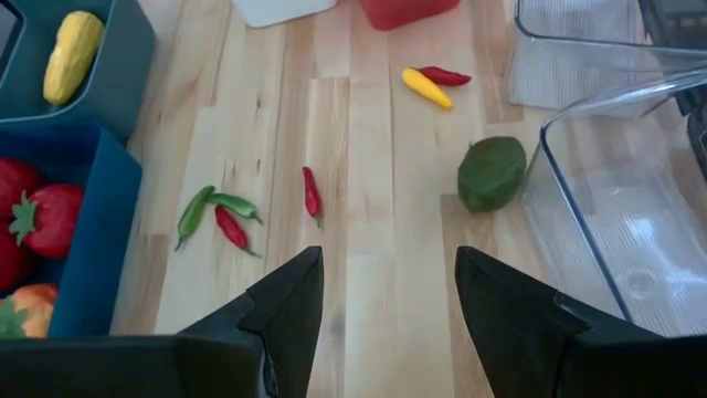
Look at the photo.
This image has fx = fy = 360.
Splitting the photo into two halves along a vertical line through the gripper, is the small red chili seen at column 234, row 232 missing from the left or right part?
Right
Hand placement for shoving the small red chili seen at column 234, row 232 toward the gripper: left or right side of it, from the camera's view?
Left
